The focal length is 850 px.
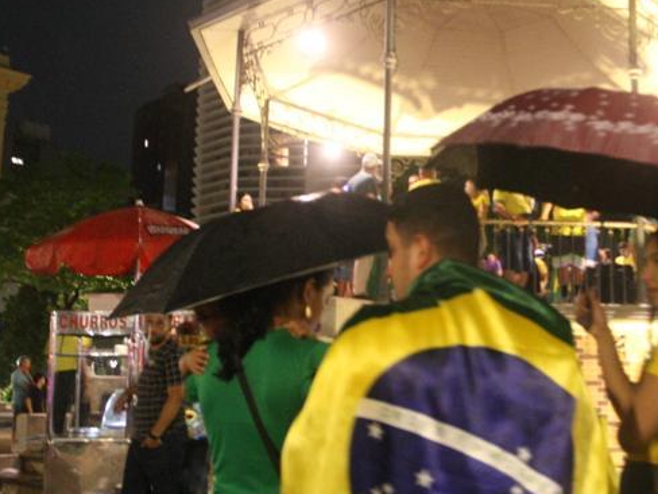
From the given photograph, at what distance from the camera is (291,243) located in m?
3.01

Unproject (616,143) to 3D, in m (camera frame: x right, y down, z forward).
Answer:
(0.86, -0.31, 2.45)

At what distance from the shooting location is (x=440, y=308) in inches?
66.8

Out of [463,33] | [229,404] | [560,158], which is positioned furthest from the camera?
[463,33]

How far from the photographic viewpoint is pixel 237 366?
9.07 ft

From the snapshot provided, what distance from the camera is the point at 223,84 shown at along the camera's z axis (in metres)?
13.4

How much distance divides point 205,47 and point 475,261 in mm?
10682

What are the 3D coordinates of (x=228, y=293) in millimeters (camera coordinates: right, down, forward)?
(-307, 147, 2753)

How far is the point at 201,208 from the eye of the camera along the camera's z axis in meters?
22.1

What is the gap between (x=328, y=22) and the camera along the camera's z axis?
11.4 metres

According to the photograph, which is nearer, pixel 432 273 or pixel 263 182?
pixel 432 273

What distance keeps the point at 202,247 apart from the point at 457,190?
1346 mm

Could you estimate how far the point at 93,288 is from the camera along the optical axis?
30235 millimetres

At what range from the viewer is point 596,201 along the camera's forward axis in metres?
3.33

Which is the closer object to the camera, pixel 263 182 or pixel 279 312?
pixel 279 312

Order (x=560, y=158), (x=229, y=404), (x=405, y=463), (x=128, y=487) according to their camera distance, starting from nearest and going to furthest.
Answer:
(x=405, y=463), (x=229, y=404), (x=560, y=158), (x=128, y=487)

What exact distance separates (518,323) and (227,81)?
39.6 ft

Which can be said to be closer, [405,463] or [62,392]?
[405,463]

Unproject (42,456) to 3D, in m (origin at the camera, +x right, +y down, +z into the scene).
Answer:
(-3.18, 2.37, 10.15)

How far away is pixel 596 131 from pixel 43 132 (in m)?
67.3

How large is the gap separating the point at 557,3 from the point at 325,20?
3.17 metres

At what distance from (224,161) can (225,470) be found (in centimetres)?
2111

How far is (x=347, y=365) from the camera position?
1672 millimetres
